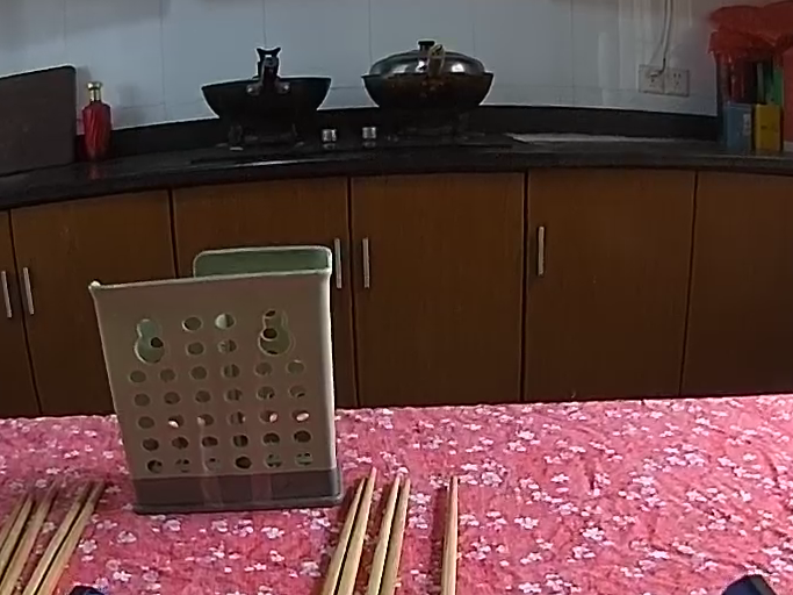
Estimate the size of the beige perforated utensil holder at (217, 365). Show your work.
Actual size: about 15.6 cm
Edges: (209, 252), (222, 509)
Apparent size = sqrt((222 - 209)^2 + (509 - 252)^2) = 257 px
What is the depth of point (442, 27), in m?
1.877
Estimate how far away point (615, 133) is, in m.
2.040
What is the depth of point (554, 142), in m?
1.766
